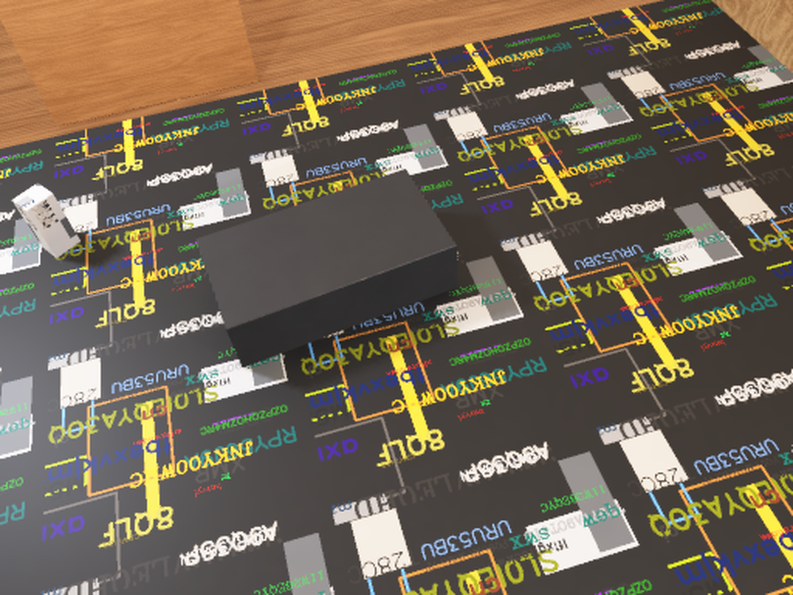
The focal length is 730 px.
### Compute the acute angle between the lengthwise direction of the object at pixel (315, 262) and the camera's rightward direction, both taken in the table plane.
23°

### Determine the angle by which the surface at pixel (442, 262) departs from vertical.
0°

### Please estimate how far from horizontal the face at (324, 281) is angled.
0°

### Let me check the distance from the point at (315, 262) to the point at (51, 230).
26.8 centimeters

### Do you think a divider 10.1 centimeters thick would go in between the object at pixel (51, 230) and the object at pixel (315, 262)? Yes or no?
Yes

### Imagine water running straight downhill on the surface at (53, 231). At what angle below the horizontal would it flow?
90°

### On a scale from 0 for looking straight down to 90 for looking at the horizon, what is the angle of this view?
39°

